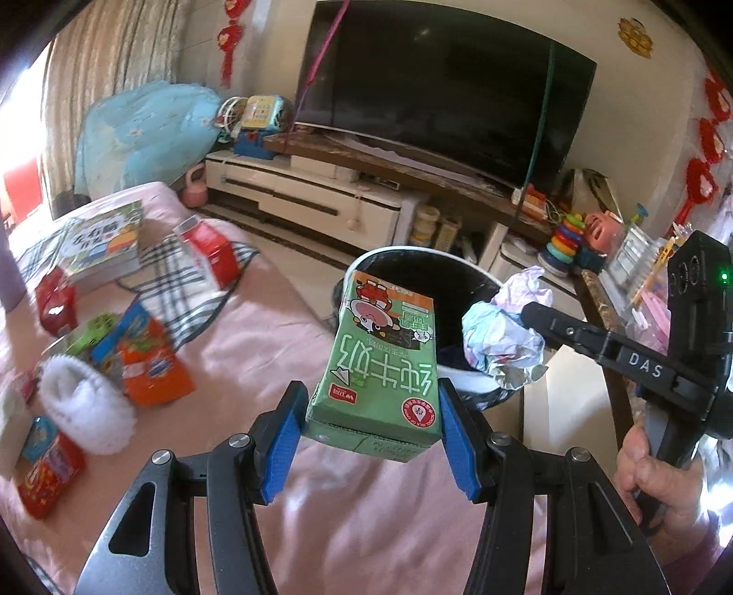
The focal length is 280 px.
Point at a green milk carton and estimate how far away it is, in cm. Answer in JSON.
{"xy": [375, 397], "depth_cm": 9.9}
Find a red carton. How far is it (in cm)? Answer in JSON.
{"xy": [210, 248], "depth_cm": 23.6}
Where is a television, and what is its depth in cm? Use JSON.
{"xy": [446, 81], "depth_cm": 78.1}
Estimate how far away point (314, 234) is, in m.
1.238
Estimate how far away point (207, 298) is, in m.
0.251
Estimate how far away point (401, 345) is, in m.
0.121
